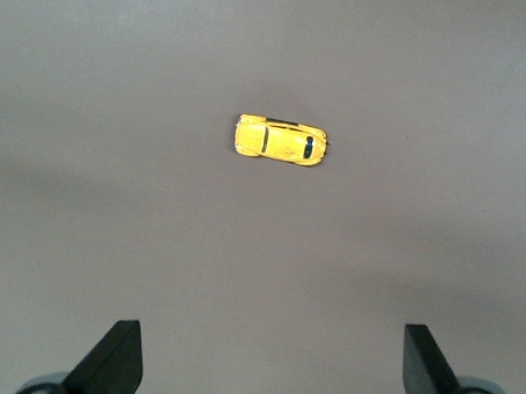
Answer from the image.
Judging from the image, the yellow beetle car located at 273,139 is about 10.5 centimetres long.
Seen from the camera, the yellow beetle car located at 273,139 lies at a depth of 50.2 centimetres.
